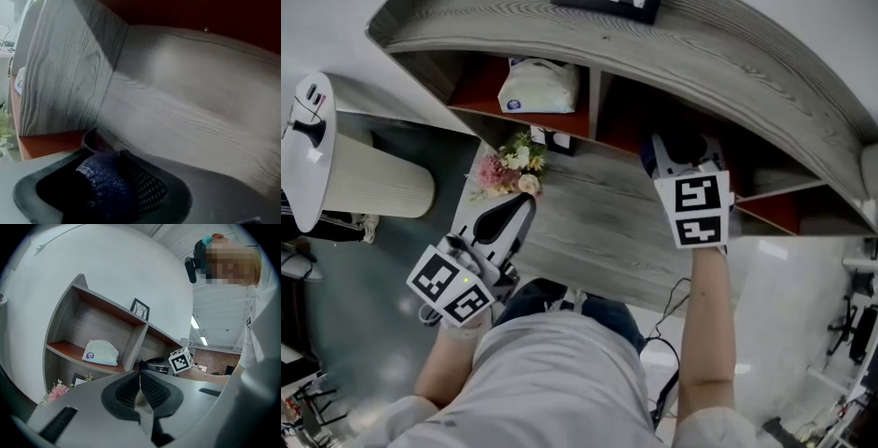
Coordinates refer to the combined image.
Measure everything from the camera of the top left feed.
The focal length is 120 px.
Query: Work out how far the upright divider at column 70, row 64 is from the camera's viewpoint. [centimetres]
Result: About 12.9 centimetres from the camera.
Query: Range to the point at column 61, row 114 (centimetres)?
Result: Looks like 15.4 centimetres.
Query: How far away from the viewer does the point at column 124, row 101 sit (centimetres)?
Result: Looks like 19.3 centimetres.
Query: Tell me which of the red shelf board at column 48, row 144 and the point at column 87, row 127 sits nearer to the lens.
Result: The red shelf board at column 48, row 144 is closer to the camera.
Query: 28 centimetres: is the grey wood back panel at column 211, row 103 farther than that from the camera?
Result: No
